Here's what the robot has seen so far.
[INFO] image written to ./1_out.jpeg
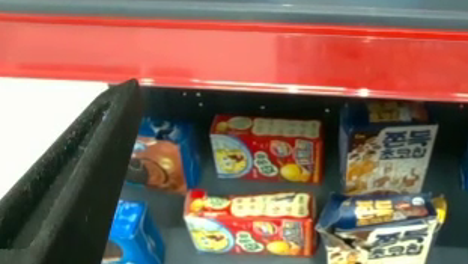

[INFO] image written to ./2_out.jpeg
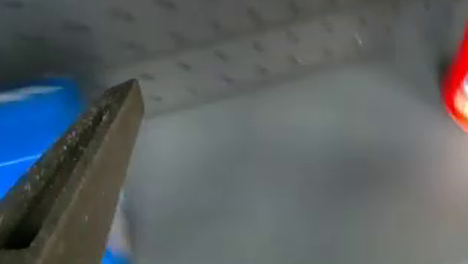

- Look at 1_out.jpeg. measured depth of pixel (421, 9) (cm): 26.7
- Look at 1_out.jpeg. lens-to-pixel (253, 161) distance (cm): 67.1
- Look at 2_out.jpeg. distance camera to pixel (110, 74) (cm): 32.4
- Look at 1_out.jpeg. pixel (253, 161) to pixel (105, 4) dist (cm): 40.6
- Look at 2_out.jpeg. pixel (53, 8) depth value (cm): 27.7
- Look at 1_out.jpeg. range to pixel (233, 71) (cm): 29.2
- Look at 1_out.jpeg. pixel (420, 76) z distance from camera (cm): 27.1
